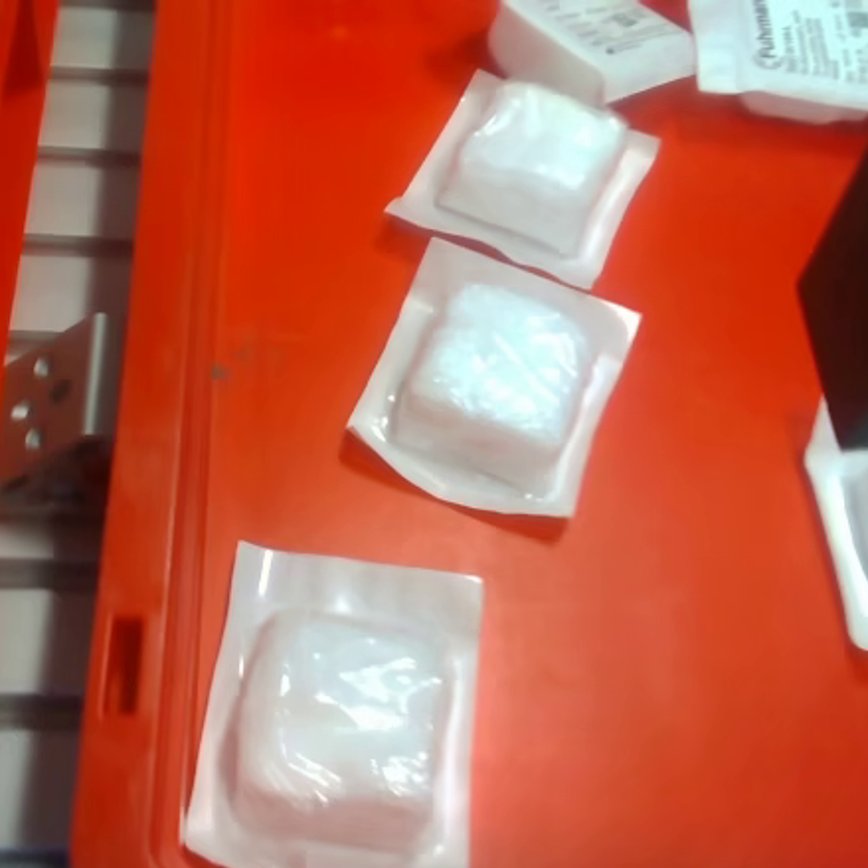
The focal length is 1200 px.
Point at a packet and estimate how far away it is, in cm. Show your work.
Position in the image: (339, 712)
Edge pixels: (209, 704), (471, 741)
Size in the image = sqrt((471 - 209)^2 + (741 - 704)^2) = 265 px
Physical size: about 6.9 cm
Distance = focal length * physical size / size in the image = 1200 * 6.9 / 265 = 31.2 cm
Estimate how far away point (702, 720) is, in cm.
32.9
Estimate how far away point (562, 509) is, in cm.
35.3
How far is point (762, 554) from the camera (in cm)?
35.7
